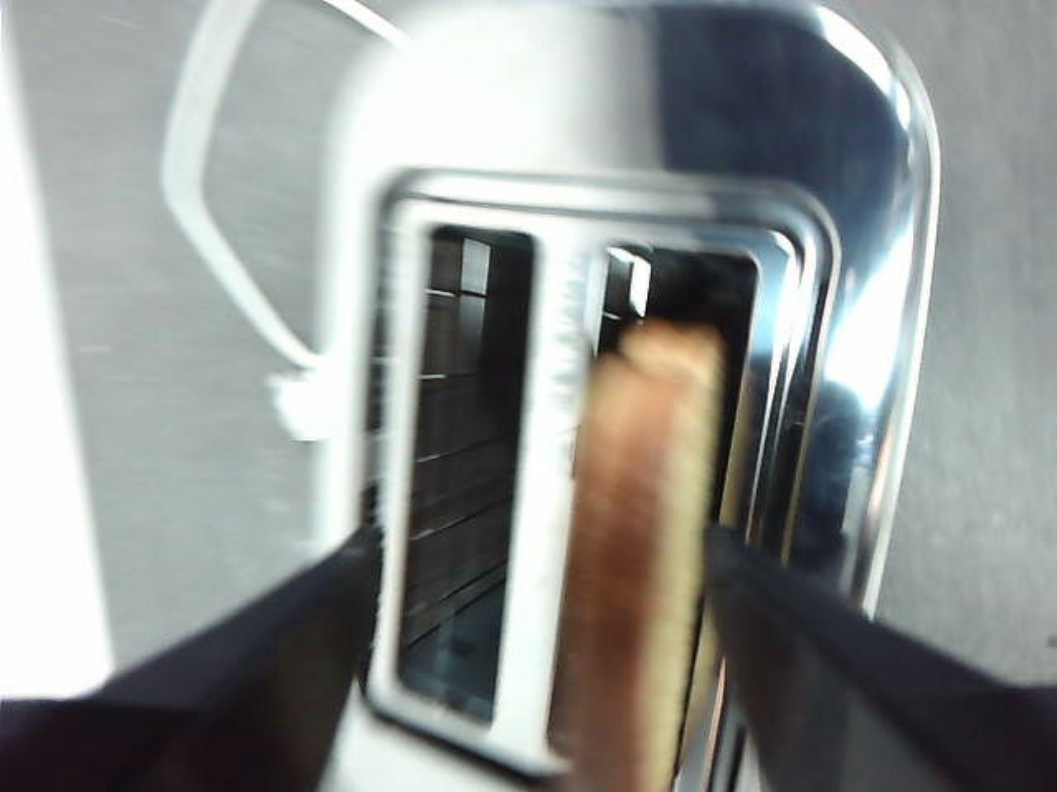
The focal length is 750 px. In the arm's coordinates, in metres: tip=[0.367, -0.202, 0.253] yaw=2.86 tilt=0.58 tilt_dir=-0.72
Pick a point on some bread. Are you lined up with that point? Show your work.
Bread: at (643, 528)
Spot straight below the gripper: (661, 481)
Error right in the picture ≈ -0.005 m
Error up in the picture ≈ -0.013 m
Picture right, in the arm's axes = (cos(yaw), sin(yaw)) = (cos(2.86), sin(2.86)) = (-0.961, 0.278)
Picture up, in the arm's axes = (-sin(yaw), cos(yaw)) = (-0.278, -0.961)
Move = error right * picture right + error up * picture up = -0.005 * (-0.961, 0.278) + (-0.013) * (-0.278, -0.961) = (0.008, 0.011) m
New position = tip + move = (0.367, -0.202) + (0.008, 0.011) = (0.375, -0.191) m
Distance to move = sqrt(0.008^2 + 0.011^2) = 0.014 m
Lined up (within 0.02 m)? 0.014 < 0.02, so yes
